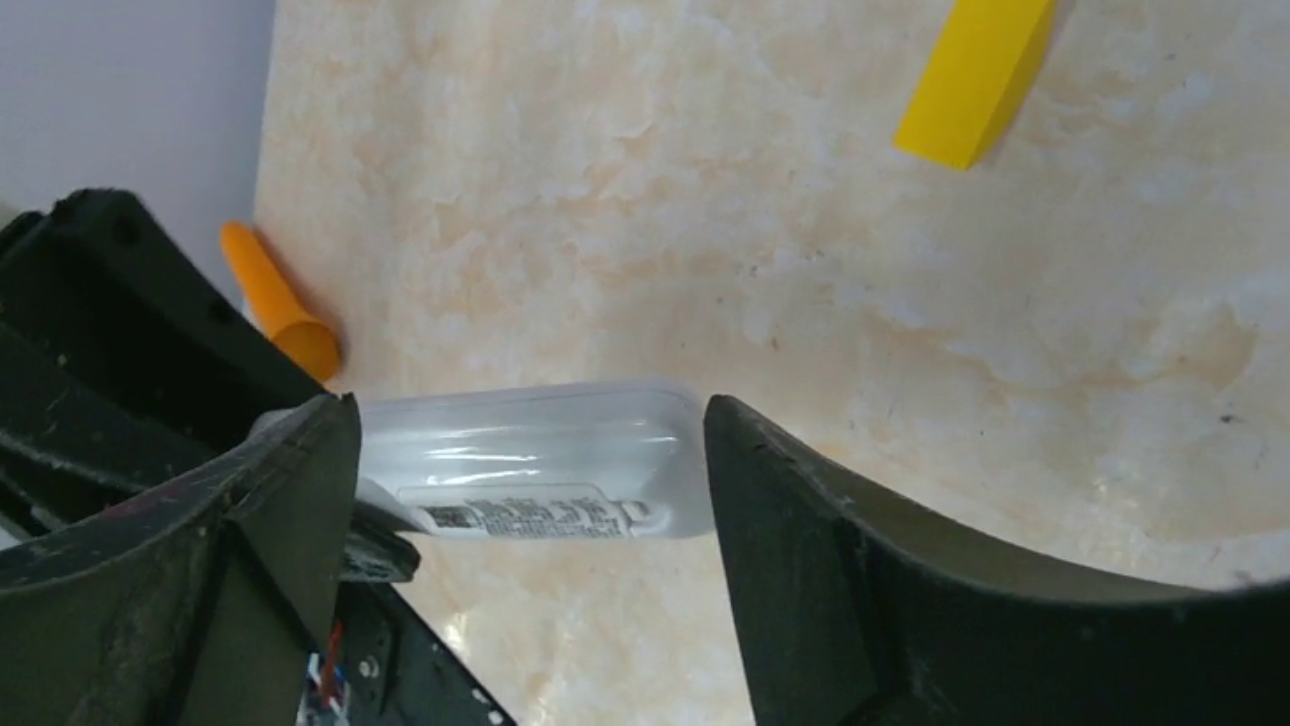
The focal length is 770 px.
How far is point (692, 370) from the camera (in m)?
0.316
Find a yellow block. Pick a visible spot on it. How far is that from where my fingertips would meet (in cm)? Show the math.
Where the fingertips would meet: pixel (526, 412), depth ≈ 14.9 cm
Yellow block: pixel (991, 43), depth ≈ 21.6 cm
Ahead = object depth - fingertip depth = 21.6 - 14.9 = 6.7 cm
Right of the fingertips ≈ 13.1 cm
Down from the fingertips ≈ -9.5 cm
Total distance = sqrt(ahead^2 + right^2 + down^2) = sqrt(6.7^2 + 13.1^2 + (-9.5)^2) = 17.5 cm
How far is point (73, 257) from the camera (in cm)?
19.3
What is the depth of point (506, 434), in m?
0.168
